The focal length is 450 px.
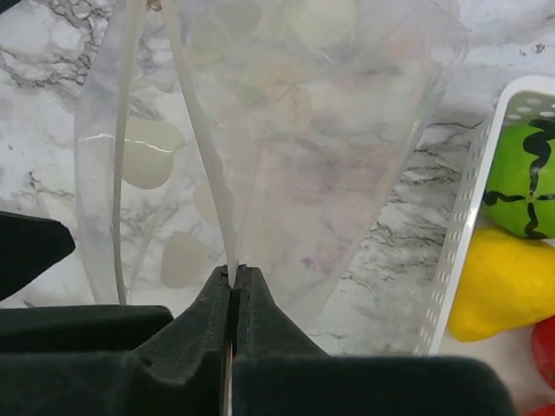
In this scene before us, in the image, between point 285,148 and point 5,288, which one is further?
point 285,148

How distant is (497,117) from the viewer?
276 mm

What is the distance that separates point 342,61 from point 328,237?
0.461 ft

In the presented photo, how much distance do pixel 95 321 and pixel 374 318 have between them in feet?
0.996

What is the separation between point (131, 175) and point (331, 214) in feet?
0.582

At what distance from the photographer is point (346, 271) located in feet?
1.199

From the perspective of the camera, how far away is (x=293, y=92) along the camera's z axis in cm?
36.5

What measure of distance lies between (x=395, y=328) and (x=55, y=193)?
320 millimetres

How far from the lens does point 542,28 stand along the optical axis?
355mm

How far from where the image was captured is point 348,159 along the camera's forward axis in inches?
14.06

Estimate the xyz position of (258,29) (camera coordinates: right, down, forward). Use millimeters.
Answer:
(-16, -148, 374)

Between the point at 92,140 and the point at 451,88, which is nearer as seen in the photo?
the point at 451,88

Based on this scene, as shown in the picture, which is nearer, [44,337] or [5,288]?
[44,337]

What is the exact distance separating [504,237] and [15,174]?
1.356 feet

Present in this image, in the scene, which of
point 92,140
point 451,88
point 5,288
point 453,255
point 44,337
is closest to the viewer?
point 44,337

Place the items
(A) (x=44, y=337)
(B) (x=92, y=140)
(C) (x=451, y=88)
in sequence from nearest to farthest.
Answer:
(A) (x=44, y=337) → (C) (x=451, y=88) → (B) (x=92, y=140)

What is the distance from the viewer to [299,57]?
14.51 inches

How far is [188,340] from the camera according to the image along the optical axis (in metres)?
0.085

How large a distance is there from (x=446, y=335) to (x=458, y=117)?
0.171 meters

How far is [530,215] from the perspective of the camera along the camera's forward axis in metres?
0.281

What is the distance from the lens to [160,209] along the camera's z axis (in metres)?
0.388

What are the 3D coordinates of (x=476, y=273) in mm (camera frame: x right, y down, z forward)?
(131, 43, 298)

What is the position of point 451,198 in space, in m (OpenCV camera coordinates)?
(0.137, -0.008, 0.358)
